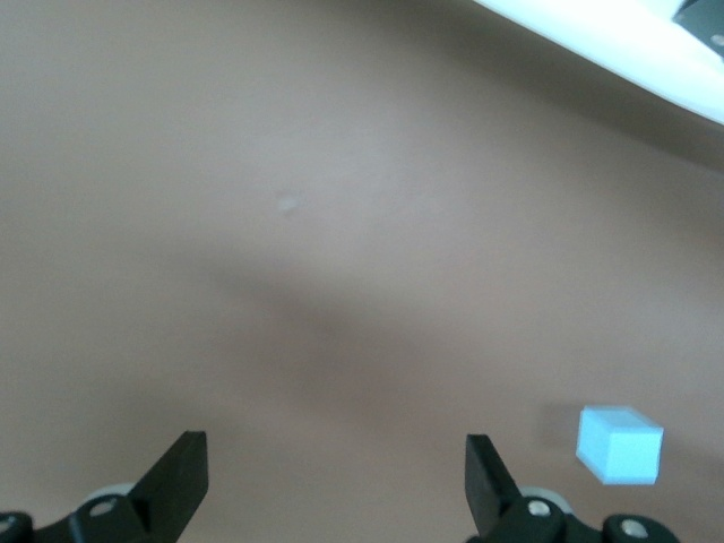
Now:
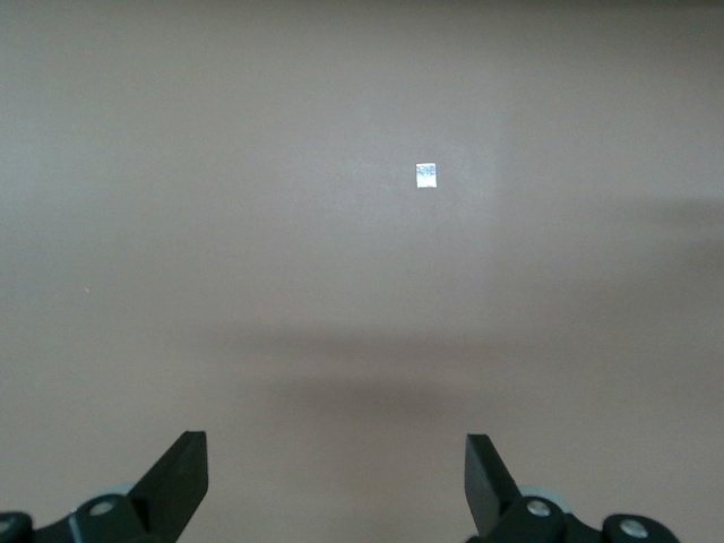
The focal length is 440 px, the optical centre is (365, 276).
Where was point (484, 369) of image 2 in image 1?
[280, 431]
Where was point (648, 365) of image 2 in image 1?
[449, 475]
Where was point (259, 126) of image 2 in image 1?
[104, 81]
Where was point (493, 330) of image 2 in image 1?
[302, 394]
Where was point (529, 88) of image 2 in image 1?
[422, 151]
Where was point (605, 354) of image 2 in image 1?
[410, 452]
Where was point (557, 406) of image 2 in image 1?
[344, 490]
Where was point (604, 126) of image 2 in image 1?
[485, 219]
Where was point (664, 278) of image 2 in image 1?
[492, 394]
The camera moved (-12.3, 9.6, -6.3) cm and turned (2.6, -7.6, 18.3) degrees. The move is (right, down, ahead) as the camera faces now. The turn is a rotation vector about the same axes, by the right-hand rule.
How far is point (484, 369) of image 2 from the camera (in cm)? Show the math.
Match in image 1: (280, 431)
Lens distortion: small
Without the rotation = (280, 431) rotated by (-2.6, 7.6, -18.3) degrees = (394, 462)
Shift in y = 462 - 369 = 93 px
Pixels from centre = 462 - 276 = 186 px
Depth = (focal length × move down - pixels from centre × move ahead) / shift = (440 × 9.6 - 186 × (-6.3)) / 93 = (4224 - (-1171.8)) / 93 = 5395.8 / 93 = 58.0 cm
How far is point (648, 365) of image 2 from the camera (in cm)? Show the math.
Match in image 1: (449, 475)
Lens distortion: small
Without the rotation = (449, 475) rotated by (-2.6, 7.6, -18.3) degrees = (580, 460)
Shift in y = 460 - 365 = 95 px
Pixels from centre = 460 - 276 = 184 px
Depth = (focal length × move down - pixels from centre × move ahead) / shift = (440 × 9.6 - 184 × (-6.3)) / 95 = (4224 - (-1159.2)) / 95 = 5383.2 / 95 = 56.7 cm
